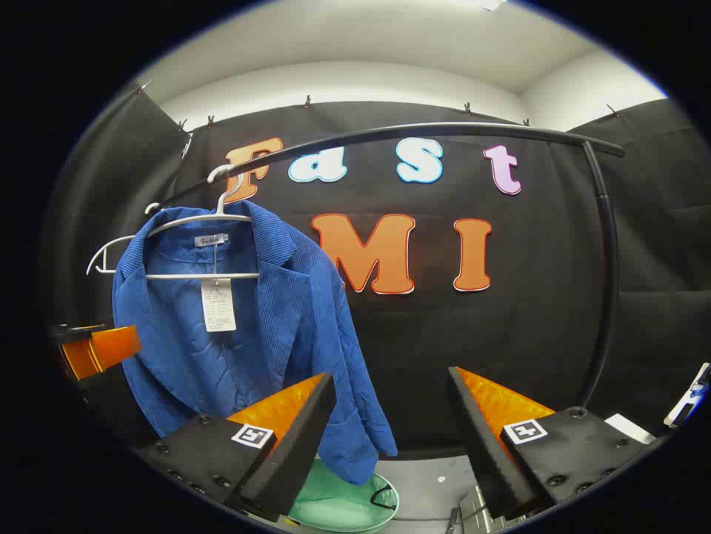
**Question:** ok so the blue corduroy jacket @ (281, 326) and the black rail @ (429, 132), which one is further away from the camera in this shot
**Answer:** The blue corduroy jacket.

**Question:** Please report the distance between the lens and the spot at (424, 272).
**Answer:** 882 mm.

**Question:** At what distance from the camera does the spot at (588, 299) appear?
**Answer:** 761 mm.

